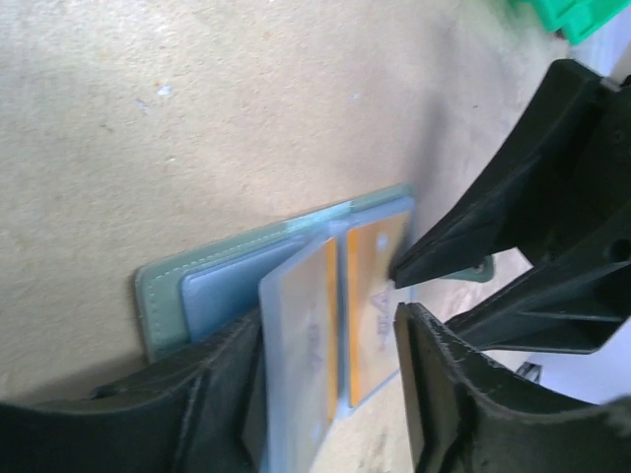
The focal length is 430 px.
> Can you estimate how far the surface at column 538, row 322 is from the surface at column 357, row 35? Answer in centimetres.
It's about 14.7cm.
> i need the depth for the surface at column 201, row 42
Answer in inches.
The camera is 5.0in from the surface at column 201, row 42.
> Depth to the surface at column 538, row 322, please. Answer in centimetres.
Estimated at 17.2cm.
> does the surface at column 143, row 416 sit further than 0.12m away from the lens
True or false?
false
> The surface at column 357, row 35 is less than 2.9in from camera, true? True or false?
false
